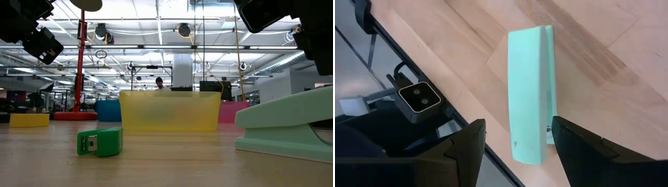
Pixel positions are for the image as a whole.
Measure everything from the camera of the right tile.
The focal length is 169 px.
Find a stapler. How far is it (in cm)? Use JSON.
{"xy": [532, 91], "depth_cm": 13.1}
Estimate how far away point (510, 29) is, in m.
0.17
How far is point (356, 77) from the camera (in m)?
2.12
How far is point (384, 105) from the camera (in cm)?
94.5
